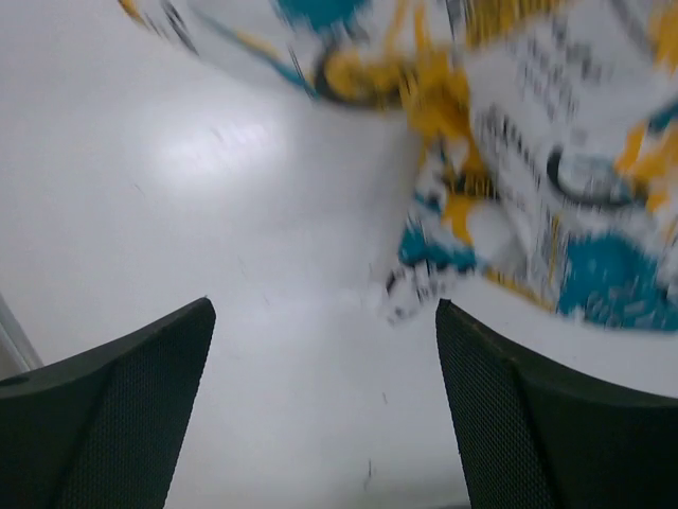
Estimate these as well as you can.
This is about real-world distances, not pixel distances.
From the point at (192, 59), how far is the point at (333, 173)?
13.5 cm.
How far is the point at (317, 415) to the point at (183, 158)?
27.2 cm.
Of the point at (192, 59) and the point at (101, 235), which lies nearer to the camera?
The point at (192, 59).
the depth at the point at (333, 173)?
33.3 cm.
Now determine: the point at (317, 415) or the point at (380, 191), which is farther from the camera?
The point at (317, 415).
